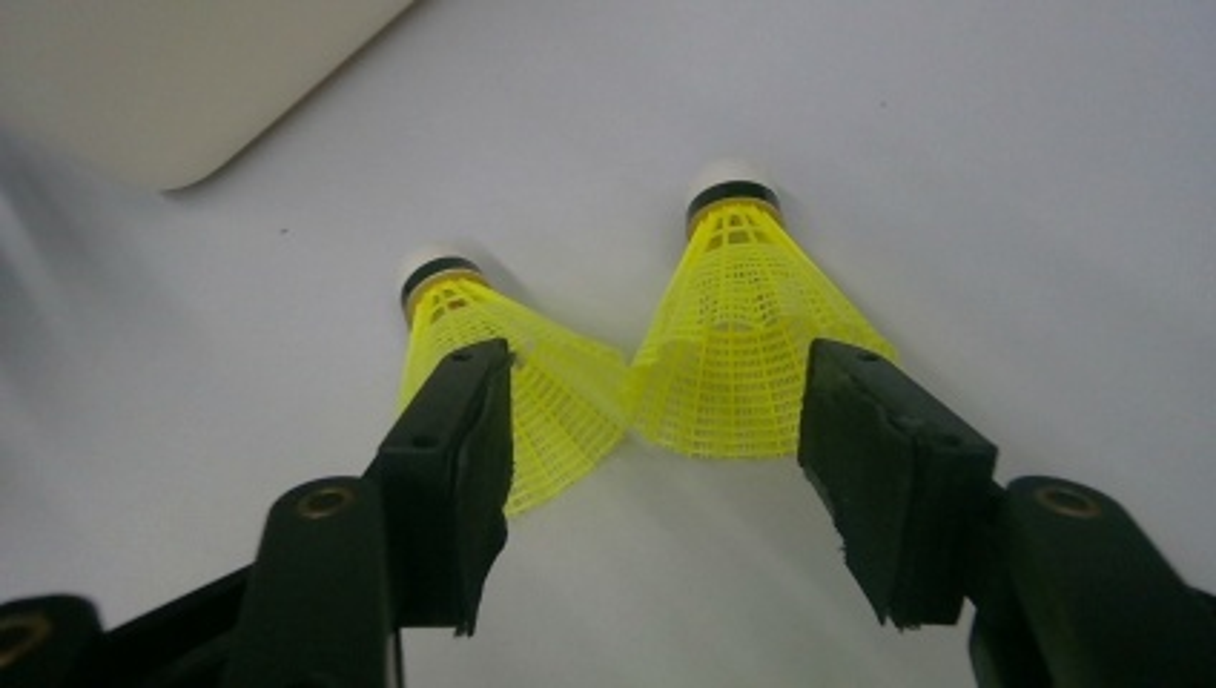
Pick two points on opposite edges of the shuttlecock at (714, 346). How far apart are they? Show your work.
Actual size ≈ 6.4 cm
Edge pixels: (634, 424), (805, 258)
Size in the image = √((805 - 634)² + (424 - 258)²) = 238 px
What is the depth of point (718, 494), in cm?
17.4
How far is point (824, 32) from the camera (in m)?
0.214
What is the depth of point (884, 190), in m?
0.192
